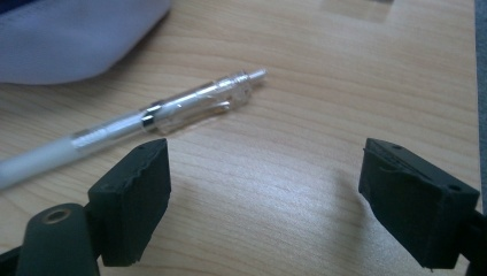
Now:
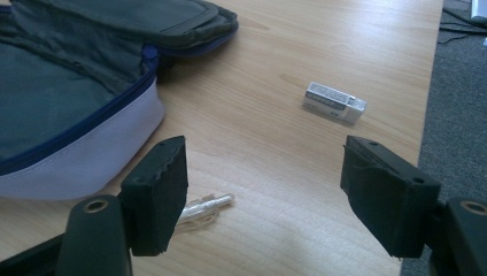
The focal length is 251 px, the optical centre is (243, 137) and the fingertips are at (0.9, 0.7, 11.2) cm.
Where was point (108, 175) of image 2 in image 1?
[109, 55]
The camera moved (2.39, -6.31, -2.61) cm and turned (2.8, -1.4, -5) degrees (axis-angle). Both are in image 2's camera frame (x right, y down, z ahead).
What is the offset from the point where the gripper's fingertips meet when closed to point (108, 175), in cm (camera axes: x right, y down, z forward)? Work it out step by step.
Match in image 1: (109, 55)
Lens distortion: small
Without the rotation = (109, 55) rotated by (-2.8, 1.4, 5) degrees = (126, 59)
Parallax in y = 59 − 175 = -116 px
Pixels from centre = 59 − 137 = -78 px
Depth = (focal length × move down − pixels from centre × move ahead) ÷ parallax = (251 × (-6.31) − (-78) × (-2.61)) ÷ (-116) = (-1583.81 − 203.58) ÷ (-116) = -1787.39 ÷ (-116) = 15.4 cm
Right of the camera = (x − centre x) × depth ÷ focal length = (108 − 243) × 15.4 ÷ 251 = -8.3 cm
Down from the camera = (y − centre y) × depth ÷ focal length = (175 − 137) × 15.4 ÷ 251 = 2.3 cm
Offset = (right, down, depth) − fingertips = (-8.3, 2.3, 15.4) − (0.9, 0.7, 11.2) = (-9.2, 1.6, 4.2) cm
Is that point where the fingertips would close? no
